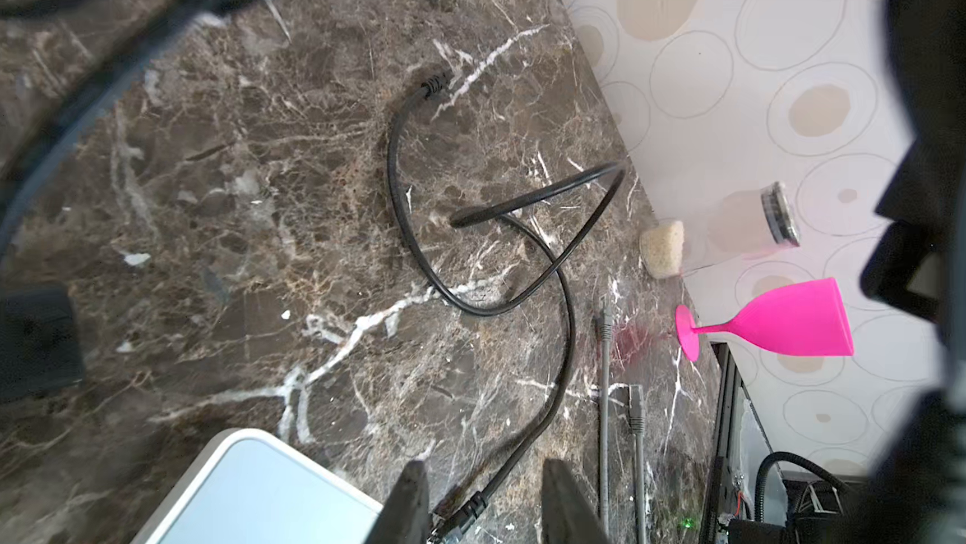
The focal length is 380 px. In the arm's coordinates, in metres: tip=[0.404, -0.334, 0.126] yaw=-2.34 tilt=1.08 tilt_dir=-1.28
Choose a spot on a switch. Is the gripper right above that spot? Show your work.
Switch: pixel (255, 517)
Where the gripper would land: (331, 468)
Gap right in the image ~ -0.025 m
Gap up in the image ~ -0.013 m
Image right, in the arm's axes = (cos(yaw), sin(yaw)) = (cos(-2.34), sin(-2.34)) = (-0.696, -0.718)
Image up, in the arm's axes = (-sin(yaw), cos(yaw)) = (0.718, -0.696)
Move = gap right * image right + gap up * image up = -0.025 * (-0.696, -0.718) + (-0.013) * (0.718, -0.696) = (0.008, 0.027) m
New position = tip + move = (0.404, -0.334) + (0.008, 0.027) = (0.412, -0.307) m
Length of the move = sqrt(0.008**2 + 0.027**2) = 0.028 m
Lined up (within 0.02 m)? 0.028 >= 0.02, so no
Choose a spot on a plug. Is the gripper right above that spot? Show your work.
Plug: pixel (453, 523)
Where the gripper would land: (331, 468)
Gap right in the image ~ 0.075 m
Gap up in the image ~ -0.028 m
Image right, in the arm's axes = (cos(yaw), sin(yaw)) = (cos(-2.34), sin(-2.34)) = (-0.696, -0.718)
Image up, in the arm's axes = (-sin(yaw), cos(yaw)) = (0.718, -0.696)
Move = gap right * image right + gap up * image up = 0.075 * (-0.696, -0.718) + (-0.028) * (0.718, -0.696) = (-0.072, -0.034) m
New position = tip + move = (0.404, -0.334) + (-0.072, -0.034) = (0.332, -0.368) m
Length of the move = sqrt((-0.072)**2 + (-0.034)**2) = 0.080 m
Lined up (within 0.02 m)? 0.080 >= 0.02, so no
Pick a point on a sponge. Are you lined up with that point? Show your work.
Sponge: pixel (662, 246)
Where the gripper would land: (331, 468)
Gap right in the image ~ 0.378 m
Gap up in the image ~ 0.214 m
Image right, in the arm's axes = (cos(yaw), sin(yaw)) = (cos(-2.34), sin(-2.34)) = (-0.696, -0.718)
Image up, in the arm's axes = (-sin(yaw), cos(yaw)) = (0.718, -0.696)
Move = gap right * image right + gap up * image up = 0.378 * (-0.696, -0.718) + 0.214 * (0.718, -0.696) = (-0.109, -0.420) m
New position = tip + move = (0.404, -0.334) + (-0.109, -0.420) = (0.295, -0.754) m
Length of the move = sqrt((-0.109)**2 + (-0.420)**2) = 0.434 m
Lined up (within 0.02 m)? 0.434 >= 0.02, so no
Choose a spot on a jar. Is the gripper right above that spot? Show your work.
Jar: pixel (768, 218)
Where the gripper would land: (331, 468)
Gap right in the image ~ 0.382 m
Gap up in the image ~ 0.207 m
Image right, in the arm's axes = (cos(yaw), sin(yaw)) = (cos(-2.34), sin(-2.34)) = (-0.696, -0.718)
Image up, in the arm's axes = (-sin(yaw), cos(yaw)) = (0.718, -0.696)
Move = gap right * image right + gap up * image up = 0.382 * (-0.696, -0.718) + 0.207 * (0.718, -0.696) = (-0.117, -0.418) m
New position = tip + move = (0.404, -0.334) + (-0.117, -0.418) = (0.287, -0.752) m
Length of the move = sqrt((-0.117)**2 + (-0.418)**2) = 0.434 m
Lined up (within 0.02 m)? 0.434 >= 0.02, so no
